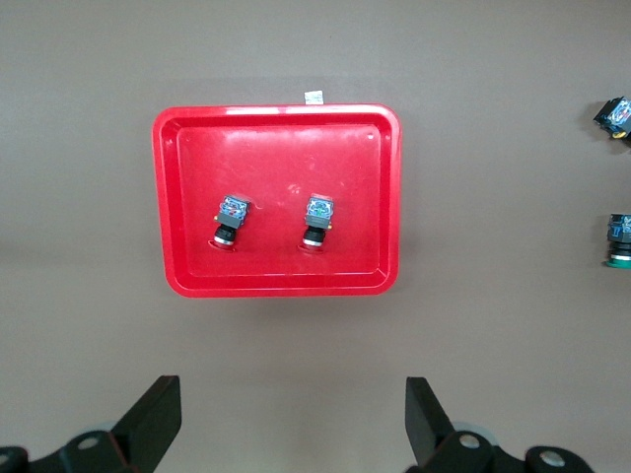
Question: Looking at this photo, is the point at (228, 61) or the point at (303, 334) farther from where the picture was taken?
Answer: the point at (303, 334)

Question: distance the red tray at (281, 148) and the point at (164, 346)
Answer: 13.9 inches

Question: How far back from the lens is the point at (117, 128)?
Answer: 20.8 inches

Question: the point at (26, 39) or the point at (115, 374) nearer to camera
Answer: the point at (26, 39)

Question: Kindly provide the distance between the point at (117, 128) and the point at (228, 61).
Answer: 7.1 inches

